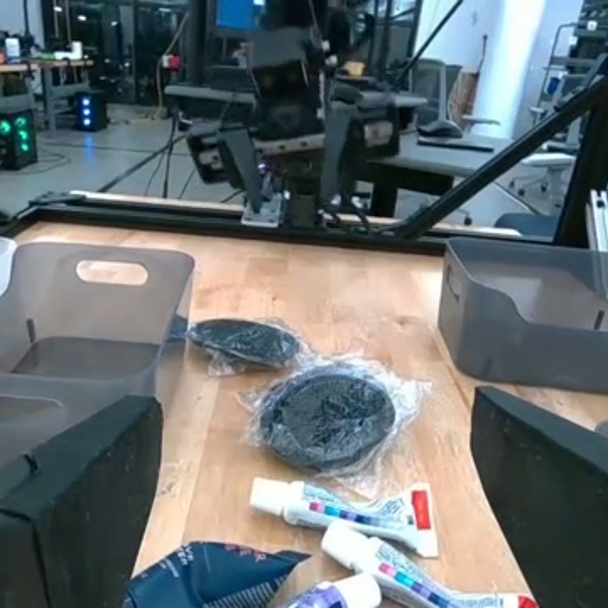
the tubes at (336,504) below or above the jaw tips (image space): below
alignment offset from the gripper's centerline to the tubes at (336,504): 3 cm right, then 15 cm down
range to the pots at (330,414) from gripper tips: 27 cm
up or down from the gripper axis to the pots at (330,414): down
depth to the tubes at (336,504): 30 cm
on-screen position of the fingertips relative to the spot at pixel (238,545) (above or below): above
